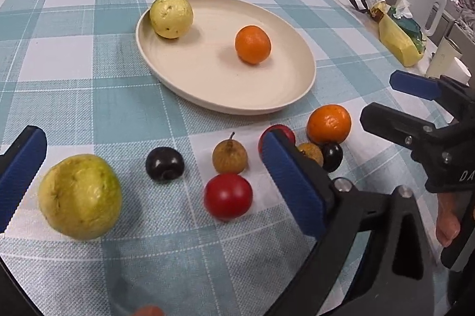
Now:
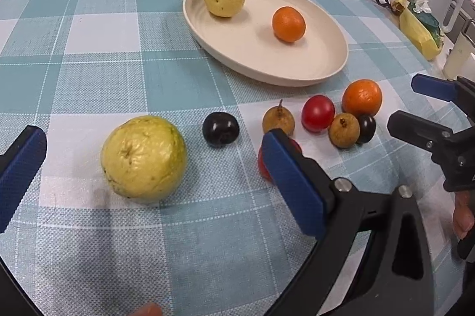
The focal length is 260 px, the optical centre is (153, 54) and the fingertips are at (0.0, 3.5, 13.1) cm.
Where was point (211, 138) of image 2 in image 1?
[154, 175]
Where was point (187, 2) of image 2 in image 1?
[140, 24]
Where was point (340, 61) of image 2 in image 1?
[306, 84]
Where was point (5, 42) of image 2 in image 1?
out of view
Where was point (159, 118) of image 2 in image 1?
[94, 157]
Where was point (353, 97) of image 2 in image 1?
[318, 124]
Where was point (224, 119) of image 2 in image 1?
[167, 156]
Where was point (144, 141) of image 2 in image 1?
[72, 185]
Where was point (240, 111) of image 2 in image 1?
[190, 143]
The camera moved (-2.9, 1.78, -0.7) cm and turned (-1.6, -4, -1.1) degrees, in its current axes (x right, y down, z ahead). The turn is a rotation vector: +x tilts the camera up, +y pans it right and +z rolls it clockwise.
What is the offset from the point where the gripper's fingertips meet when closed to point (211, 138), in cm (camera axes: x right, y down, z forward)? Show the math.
Same point in image 1: (154, 175)
Lens distortion: too large to triangulate
Depth: about 16.3 cm
Right of the camera: about 3.8 cm
Down from the camera: about 5.6 cm
From the fingertips = (right, down, depth) - fingertips = (3.8, 5.6, 16.3) - (0.0, 3.5, 13.1) = (3.8, 2.1, 3.2) cm
Between the fingers? no
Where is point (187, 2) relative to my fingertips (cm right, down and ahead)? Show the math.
Same point in image 1: (140, 24)
Lens distortion: small
With the camera's turn undone = (140, 24) rotated by (1.6, 4, 1.1) degrees = (159, 17)
Disparity in x = 159 - 187 = -28 px
Pixels from centre = 159 - 153 = 6 px
Depth = (focal length * move right - pixels from centre * move ahead) / disparity = (260 * (-2.9) - 6 * (-0.7)) / (-28) = (-754 - (-4.2)) / (-28) = -749.8 / (-28) = 26.8 cm
Right of the camera = (x - centre x) * depth / focal length = (187 - 153) * 26.8 / 260 = 3.5 cm
Down from the camera = (y - centre y) * depth / focal length = (2 - 54) * 26.8 / 260 = -5.4 cm
From the fingertips = (right, down, depth) - fingertips = (3.5, -5.4, 26.8) - (0.0, 3.5, 13.1) = (3.5, -8.9, 13.7) cm
Between the fingers? no
